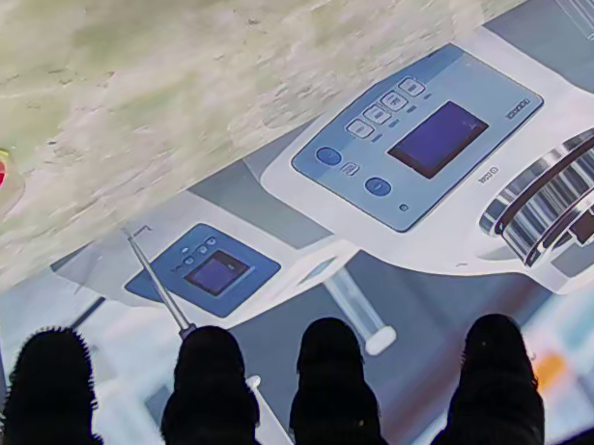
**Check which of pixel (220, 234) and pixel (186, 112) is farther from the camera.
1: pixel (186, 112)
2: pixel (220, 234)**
2

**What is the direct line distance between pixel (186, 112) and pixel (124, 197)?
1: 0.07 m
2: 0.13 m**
2

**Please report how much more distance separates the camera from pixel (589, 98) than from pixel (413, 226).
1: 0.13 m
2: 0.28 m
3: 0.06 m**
1

